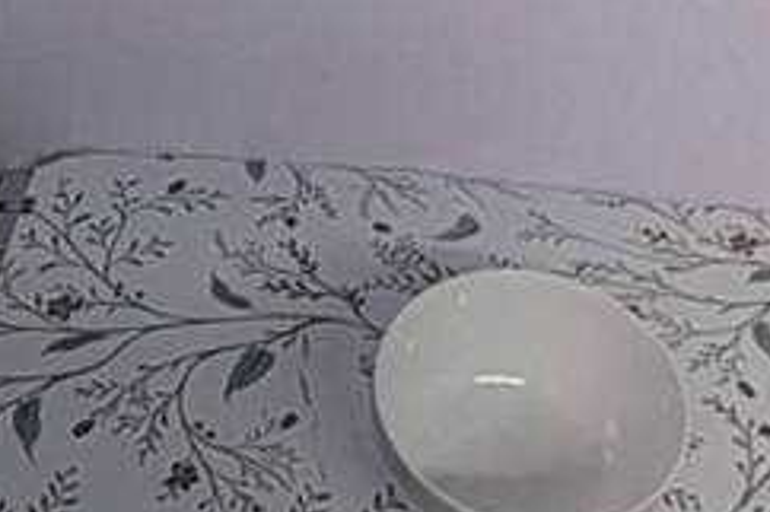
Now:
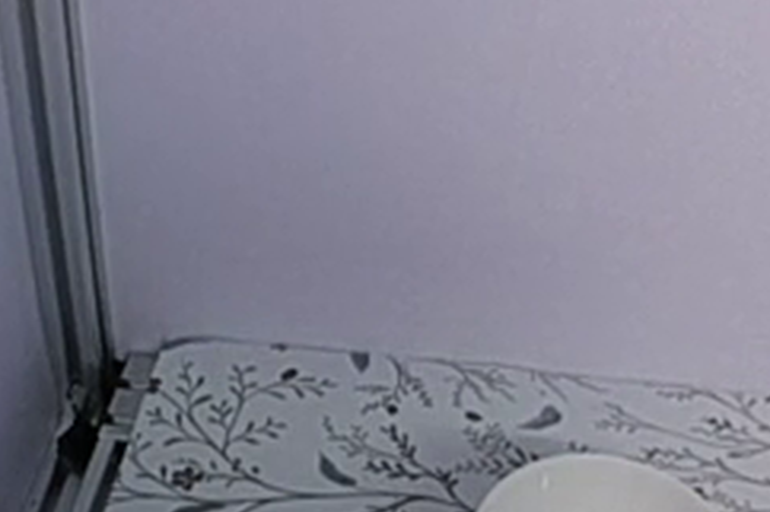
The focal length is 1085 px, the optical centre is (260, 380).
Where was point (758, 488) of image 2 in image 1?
[699, 306]
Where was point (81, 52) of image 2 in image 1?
out of view
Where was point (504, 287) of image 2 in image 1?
[413, 85]
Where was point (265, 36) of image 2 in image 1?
out of view
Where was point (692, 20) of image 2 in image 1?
out of view
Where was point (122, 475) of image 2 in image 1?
out of view
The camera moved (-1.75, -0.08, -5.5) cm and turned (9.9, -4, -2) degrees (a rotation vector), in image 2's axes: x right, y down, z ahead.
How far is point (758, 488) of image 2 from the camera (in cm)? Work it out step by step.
Same point in image 1: (699, 306)
Lens distortion: too large to triangulate
Estimated depth ≈ 52.9 cm
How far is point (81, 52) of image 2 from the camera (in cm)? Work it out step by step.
Same point in image 1: out of view, so can't triangulate
Estimated depth ≈ 51.7 cm
